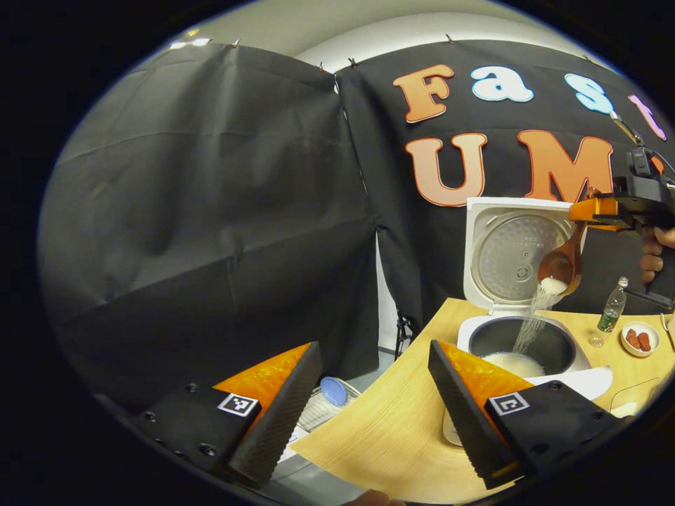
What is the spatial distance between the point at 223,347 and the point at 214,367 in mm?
88

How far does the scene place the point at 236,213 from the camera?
58.3 centimetres

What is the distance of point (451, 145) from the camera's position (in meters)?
0.686

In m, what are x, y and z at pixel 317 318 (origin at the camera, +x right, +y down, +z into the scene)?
(-0.083, 0.288, 0.840)

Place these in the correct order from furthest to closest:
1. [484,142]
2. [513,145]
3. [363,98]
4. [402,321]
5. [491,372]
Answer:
[402,321]
[363,98]
[484,142]
[513,145]
[491,372]

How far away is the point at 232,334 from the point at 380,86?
4.358 ft

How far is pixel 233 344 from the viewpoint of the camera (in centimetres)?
57.7

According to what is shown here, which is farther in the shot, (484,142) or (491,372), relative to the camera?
(484,142)

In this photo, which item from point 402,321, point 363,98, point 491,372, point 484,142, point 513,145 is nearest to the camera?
point 491,372

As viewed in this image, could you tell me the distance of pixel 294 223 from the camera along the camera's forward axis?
72.9 cm

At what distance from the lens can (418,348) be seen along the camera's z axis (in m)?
0.541

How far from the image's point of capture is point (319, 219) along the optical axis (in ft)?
2.666

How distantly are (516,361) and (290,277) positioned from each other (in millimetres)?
677

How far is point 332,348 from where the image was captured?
3.103 feet

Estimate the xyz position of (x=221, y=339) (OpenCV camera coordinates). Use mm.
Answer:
(-347, 279, 550)

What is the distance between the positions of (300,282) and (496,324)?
59.5cm

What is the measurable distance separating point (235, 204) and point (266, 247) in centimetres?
17.1

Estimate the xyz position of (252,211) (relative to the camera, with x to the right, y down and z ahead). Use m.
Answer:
(-0.251, -0.138, 0.619)

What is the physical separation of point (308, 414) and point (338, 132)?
64.36 inches

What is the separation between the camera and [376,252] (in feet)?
3.669

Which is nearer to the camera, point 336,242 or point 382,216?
point 336,242

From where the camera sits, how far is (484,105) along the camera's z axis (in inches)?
20.31

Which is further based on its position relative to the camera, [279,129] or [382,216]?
[382,216]
